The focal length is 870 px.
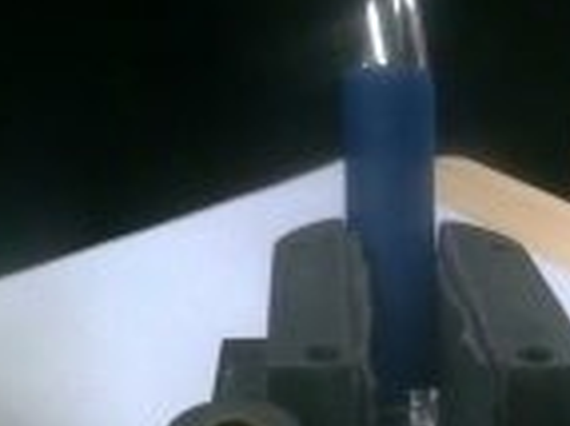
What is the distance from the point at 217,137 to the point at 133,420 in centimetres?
55.9

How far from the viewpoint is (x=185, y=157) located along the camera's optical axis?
0.925 m

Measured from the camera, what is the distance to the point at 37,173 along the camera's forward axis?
854 millimetres

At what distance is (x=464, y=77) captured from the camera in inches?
48.02

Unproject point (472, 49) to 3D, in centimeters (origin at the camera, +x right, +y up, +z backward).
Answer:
(26.3, 22.7, -120.9)

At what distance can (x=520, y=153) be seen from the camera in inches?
53.07

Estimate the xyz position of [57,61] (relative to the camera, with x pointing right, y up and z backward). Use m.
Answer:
(-0.213, 0.142, -0.829)

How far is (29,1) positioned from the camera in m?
0.802

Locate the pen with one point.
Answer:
[388, 141]

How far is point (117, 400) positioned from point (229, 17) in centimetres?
56.4

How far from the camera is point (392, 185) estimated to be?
92 millimetres

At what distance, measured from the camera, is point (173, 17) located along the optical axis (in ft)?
2.863

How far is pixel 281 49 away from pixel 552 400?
89.4 cm

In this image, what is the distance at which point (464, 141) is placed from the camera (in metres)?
1.276

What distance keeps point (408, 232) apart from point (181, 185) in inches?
33.52
